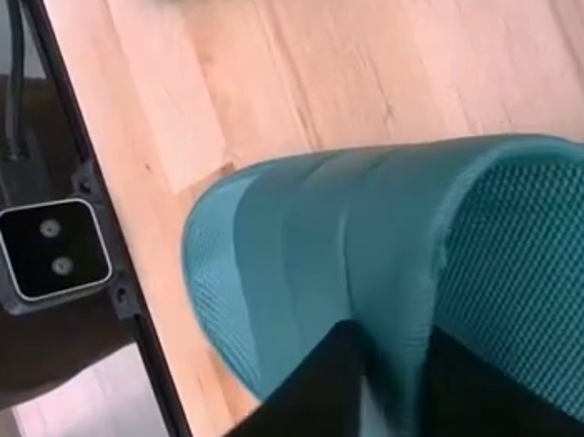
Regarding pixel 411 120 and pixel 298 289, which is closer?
pixel 298 289

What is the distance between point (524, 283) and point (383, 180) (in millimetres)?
38

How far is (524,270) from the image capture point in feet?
0.359

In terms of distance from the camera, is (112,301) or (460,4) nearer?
(460,4)

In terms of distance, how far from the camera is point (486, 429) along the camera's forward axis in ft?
0.201

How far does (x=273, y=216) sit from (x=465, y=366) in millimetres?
74

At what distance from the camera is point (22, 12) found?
30.4 cm

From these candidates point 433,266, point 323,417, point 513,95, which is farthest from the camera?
point 513,95

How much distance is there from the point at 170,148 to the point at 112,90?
0.048 metres

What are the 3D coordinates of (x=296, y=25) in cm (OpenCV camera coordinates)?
(0.2, -6.2, 17.8)

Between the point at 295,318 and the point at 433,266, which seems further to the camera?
the point at 295,318

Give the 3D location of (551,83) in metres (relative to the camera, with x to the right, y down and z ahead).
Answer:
(0.063, -0.033, 0.127)

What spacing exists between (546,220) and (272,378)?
83 millimetres

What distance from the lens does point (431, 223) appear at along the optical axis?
0.089m

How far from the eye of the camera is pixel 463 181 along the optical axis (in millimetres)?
90

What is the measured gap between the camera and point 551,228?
0.350 ft

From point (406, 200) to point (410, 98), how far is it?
66mm

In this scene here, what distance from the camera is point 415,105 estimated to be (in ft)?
0.503

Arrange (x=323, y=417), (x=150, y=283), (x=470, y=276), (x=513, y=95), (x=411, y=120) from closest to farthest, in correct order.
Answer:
(x=323, y=417) < (x=470, y=276) < (x=513, y=95) < (x=411, y=120) < (x=150, y=283)

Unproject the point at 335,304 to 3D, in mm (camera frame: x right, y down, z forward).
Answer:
(9, 19, 114)

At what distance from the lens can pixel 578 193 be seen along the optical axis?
10.5 centimetres

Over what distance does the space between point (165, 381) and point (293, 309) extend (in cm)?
17.2

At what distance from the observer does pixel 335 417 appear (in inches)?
2.58
